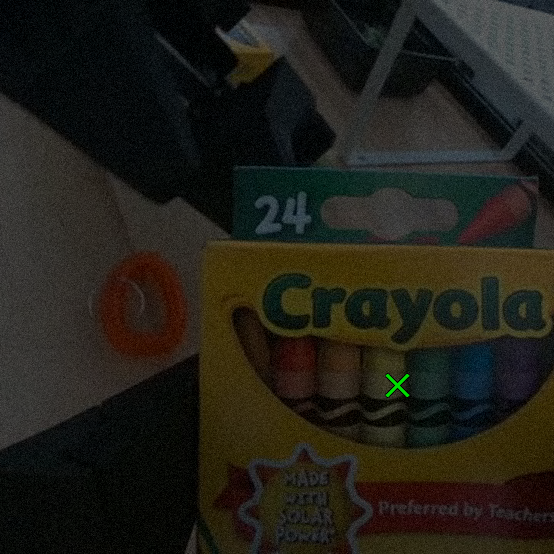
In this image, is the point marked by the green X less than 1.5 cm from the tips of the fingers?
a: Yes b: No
b
